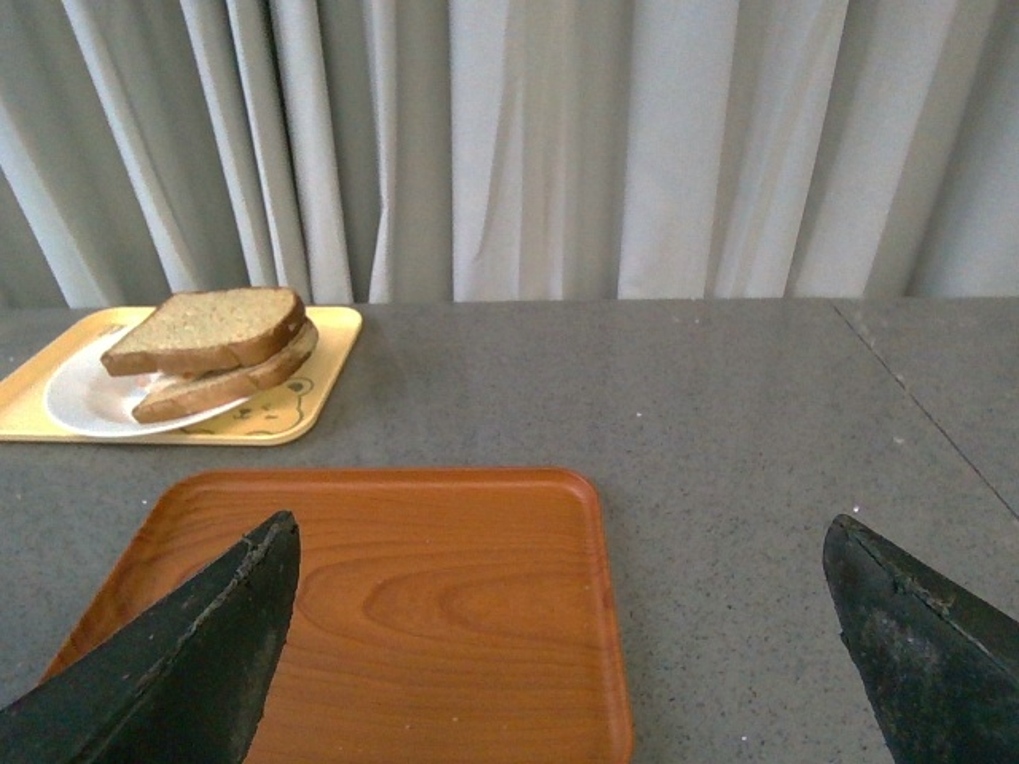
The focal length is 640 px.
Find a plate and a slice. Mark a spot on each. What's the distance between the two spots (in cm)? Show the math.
Plate: at (89, 401), depth ≈ 56.4 cm
Slice: at (199, 333), depth ≈ 50.6 cm
Offset across the image ≈ 14.0 cm
Depth offset = 56.4 − 50.6 = 5.8 cm
Total distance = √(offset across the image² + depth offset²) = √(14.0² + 5.8²) = 15.2 cm
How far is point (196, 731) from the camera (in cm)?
7.3
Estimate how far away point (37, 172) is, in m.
0.64
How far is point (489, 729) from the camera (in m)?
0.31
